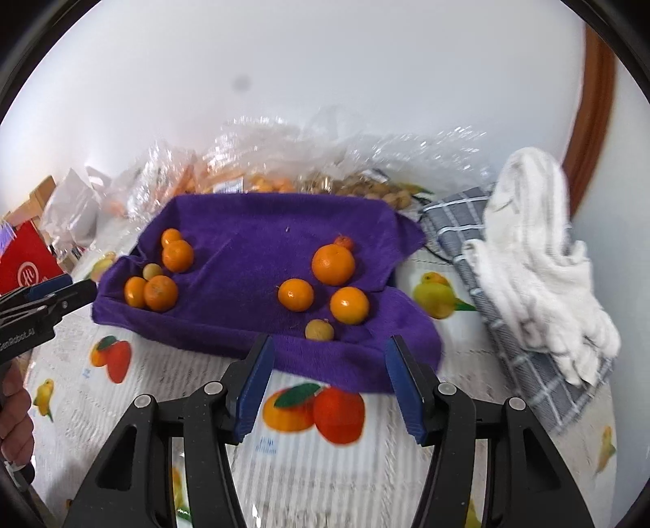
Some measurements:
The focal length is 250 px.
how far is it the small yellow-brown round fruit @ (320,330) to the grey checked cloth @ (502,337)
17.3 centimetres
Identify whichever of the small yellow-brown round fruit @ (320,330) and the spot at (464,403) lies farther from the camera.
the small yellow-brown round fruit @ (320,330)
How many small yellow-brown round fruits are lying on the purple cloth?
Two
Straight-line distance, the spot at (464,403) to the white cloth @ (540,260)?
20.4 centimetres
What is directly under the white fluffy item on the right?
A grey checked cloth
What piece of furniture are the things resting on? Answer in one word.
Table
